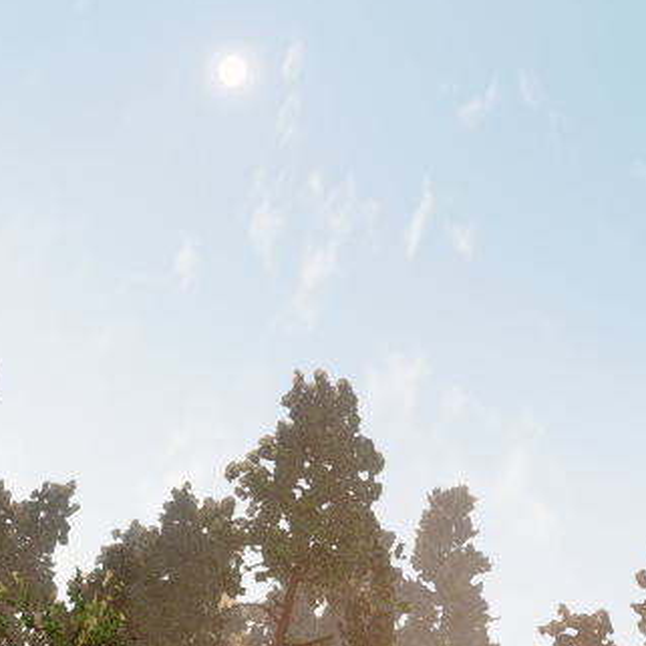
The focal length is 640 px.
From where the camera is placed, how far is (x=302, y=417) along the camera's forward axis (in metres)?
74.2

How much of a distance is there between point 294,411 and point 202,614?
2318 centimetres

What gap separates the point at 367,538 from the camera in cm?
6259

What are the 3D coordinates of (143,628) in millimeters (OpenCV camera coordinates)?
(-18351, 30549, 62740)

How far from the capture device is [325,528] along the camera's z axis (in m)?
61.5

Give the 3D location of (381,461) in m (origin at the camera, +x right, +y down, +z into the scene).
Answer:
(5.40, 14.83, 71.61)

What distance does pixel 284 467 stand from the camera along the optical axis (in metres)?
69.4

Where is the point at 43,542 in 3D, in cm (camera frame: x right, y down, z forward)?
(-2968, 2305, 6386)

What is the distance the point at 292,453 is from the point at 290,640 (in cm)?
1808

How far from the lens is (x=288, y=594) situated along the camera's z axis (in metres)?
63.7

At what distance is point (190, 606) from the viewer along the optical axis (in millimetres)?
65814

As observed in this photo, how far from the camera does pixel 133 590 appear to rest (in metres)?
70.1

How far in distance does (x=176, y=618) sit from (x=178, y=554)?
613cm

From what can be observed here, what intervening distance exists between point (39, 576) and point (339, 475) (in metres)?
33.6

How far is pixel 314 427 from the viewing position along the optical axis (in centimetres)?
7298

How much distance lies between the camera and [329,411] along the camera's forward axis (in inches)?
2878
